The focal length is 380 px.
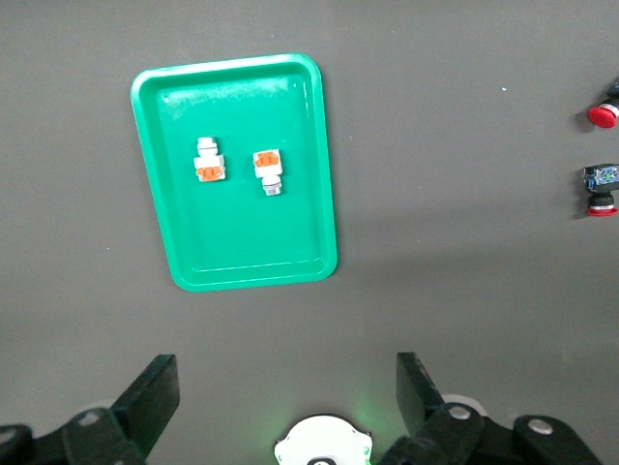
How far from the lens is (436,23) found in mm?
510

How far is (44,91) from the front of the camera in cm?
53.5

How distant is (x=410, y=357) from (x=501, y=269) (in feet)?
1.813

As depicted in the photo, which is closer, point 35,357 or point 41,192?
point 41,192

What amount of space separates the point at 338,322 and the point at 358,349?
66 mm

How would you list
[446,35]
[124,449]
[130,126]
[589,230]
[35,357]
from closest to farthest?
[124,449] < [446,35] < [130,126] < [589,230] < [35,357]

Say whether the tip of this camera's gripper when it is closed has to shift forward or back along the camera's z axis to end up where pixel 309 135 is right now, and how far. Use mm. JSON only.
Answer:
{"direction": "forward", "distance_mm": 389}

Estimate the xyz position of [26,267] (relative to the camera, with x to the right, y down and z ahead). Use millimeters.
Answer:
(-475, 52, 618)

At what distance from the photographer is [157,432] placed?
131 mm

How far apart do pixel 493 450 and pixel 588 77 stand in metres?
0.622

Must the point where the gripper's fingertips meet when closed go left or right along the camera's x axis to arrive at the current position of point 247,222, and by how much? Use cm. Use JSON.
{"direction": "left", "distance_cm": 9.3}

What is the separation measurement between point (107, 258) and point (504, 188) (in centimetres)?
64.5

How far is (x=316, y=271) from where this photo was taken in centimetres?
59.4

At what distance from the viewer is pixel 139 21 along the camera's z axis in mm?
510

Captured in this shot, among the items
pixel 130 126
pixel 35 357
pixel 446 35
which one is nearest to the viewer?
pixel 446 35

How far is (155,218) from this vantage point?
59.3 centimetres

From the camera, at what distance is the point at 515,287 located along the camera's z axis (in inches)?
24.80

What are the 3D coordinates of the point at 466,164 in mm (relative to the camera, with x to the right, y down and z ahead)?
(234, -110, 568)

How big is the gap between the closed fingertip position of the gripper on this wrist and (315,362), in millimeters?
536

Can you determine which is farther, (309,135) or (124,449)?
(309,135)

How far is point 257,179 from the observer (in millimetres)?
574

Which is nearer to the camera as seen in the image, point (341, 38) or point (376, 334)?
point (341, 38)

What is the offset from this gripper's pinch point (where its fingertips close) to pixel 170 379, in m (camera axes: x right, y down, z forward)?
(-0.045, -0.007, -0.019)

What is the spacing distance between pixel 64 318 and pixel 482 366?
74.7cm

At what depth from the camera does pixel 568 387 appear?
2.267ft

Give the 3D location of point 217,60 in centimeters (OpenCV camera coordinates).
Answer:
(-13.4, -24.7, 52.4)

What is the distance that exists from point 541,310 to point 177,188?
0.640 meters
